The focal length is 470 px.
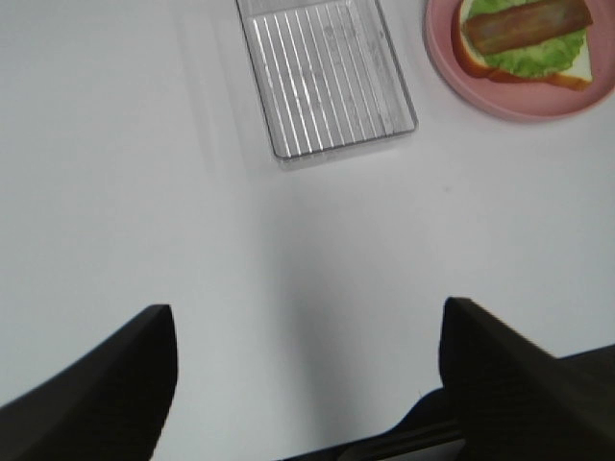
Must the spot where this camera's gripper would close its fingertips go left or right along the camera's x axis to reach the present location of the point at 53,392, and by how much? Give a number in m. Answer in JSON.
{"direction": "left", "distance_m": 0.041}

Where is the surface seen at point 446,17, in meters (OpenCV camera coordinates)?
(0.147, -0.201, 0.500)

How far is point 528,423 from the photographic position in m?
0.08

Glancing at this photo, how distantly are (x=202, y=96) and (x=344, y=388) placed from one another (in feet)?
1.01

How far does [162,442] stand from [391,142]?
338 mm

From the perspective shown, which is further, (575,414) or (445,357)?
(445,357)

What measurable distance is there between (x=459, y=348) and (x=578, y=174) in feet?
1.43

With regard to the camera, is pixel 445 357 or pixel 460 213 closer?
pixel 445 357

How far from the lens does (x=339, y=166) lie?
1.518 feet

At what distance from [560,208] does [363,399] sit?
26.0cm

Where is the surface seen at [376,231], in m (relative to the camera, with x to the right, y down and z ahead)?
(0.067, 0.021, 0.448)

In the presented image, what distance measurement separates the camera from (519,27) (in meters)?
0.47

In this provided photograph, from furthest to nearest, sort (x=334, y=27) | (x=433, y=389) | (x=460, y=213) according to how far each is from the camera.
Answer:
(x=334, y=27) > (x=460, y=213) > (x=433, y=389)

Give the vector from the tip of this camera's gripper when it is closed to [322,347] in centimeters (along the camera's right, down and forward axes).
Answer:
(1.5, 9.0, 29.9)

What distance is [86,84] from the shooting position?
47.2cm

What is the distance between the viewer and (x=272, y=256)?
43.8 cm

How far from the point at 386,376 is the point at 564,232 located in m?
0.22

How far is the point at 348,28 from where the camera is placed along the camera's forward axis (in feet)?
1.64

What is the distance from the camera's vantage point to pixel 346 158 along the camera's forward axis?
0.47m

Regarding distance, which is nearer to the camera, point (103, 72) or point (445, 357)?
point (445, 357)

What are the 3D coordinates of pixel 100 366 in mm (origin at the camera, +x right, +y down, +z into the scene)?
(-37, 29, 87)

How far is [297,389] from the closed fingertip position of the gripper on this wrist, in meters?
0.32

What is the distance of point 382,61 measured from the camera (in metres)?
0.49

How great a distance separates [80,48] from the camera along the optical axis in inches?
18.93

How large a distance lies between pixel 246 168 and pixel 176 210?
0.08 metres

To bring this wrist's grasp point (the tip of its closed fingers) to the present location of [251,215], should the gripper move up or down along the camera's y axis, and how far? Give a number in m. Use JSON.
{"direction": "up", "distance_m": 0.026}

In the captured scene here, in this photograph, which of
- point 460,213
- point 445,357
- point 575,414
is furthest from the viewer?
point 460,213
